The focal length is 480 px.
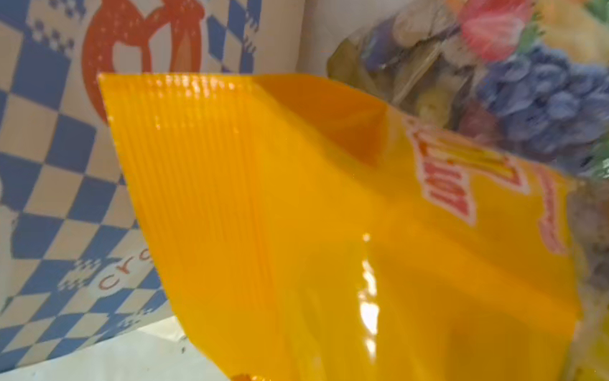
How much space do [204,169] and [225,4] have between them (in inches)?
4.42

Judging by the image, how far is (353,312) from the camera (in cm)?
6.4

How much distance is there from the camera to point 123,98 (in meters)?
0.08

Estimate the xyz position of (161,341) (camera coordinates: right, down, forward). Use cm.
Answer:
(-7.6, 7.9, 27.7)

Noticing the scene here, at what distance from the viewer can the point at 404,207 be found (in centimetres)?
6.5

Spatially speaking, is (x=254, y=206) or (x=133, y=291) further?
(x=133, y=291)

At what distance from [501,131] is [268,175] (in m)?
0.12

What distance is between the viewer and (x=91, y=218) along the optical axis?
0.15 meters

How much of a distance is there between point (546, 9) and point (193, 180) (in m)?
0.16

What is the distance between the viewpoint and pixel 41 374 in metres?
0.30

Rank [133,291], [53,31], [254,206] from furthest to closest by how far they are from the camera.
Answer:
1. [133,291]
2. [53,31]
3. [254,206]

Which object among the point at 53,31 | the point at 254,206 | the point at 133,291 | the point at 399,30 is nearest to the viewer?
the point at 254,206

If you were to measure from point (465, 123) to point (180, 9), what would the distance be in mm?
101

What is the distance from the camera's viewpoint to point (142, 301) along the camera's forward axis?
19.3 cm

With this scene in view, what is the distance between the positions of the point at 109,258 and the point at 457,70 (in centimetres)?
13.9

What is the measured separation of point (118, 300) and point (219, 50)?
3.47 inches

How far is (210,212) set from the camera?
3.48 inches

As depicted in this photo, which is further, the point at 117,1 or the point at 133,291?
the point at 133,291

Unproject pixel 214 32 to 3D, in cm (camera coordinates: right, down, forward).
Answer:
(-2.7, -4.7, 17.7)

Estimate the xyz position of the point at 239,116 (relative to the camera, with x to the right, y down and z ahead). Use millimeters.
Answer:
(-9, -10, 78)

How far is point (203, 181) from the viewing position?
0.09m

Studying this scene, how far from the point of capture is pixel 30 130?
0.12m
